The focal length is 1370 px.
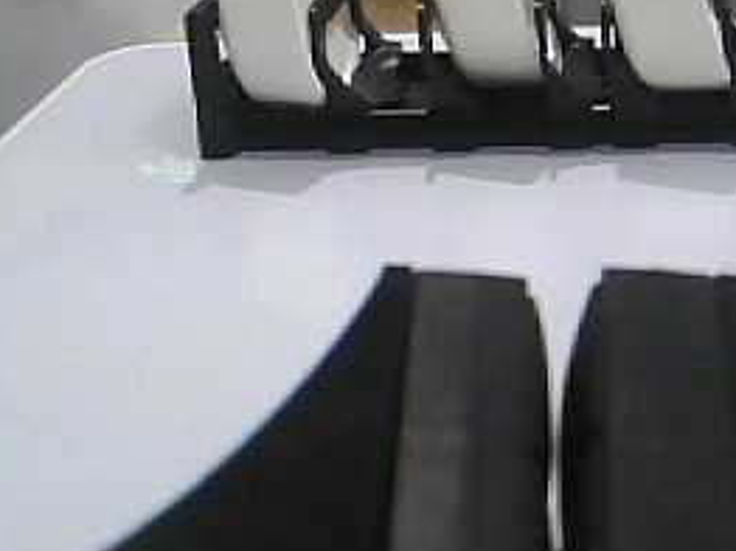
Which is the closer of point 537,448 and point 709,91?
point 537,448

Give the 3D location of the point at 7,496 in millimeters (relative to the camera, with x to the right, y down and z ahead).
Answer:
(-116, 69, 492)

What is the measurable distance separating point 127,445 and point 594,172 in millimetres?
280

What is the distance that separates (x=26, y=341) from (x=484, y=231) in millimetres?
197

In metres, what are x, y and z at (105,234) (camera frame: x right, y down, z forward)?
(-0.121, -0.021, 0.670)

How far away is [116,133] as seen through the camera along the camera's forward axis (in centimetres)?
79.2

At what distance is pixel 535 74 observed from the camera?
2.343 feet

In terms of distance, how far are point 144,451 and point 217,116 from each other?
270mm

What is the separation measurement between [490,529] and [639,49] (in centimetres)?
61.2

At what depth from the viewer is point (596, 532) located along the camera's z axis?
98 millimetres

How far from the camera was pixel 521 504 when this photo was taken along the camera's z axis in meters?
0.102

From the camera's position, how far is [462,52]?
714mm

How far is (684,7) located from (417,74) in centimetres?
18.3

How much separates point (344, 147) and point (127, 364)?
21.1cm

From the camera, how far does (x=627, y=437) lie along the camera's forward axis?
10.7cm

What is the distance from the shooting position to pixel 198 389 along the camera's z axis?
21.20 inches

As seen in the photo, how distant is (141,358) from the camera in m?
0.565

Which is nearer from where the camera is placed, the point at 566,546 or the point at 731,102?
the point at 566,546

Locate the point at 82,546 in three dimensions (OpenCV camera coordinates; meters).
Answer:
(-0.086, 0.081, 0.464)

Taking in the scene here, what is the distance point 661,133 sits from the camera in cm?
69.5
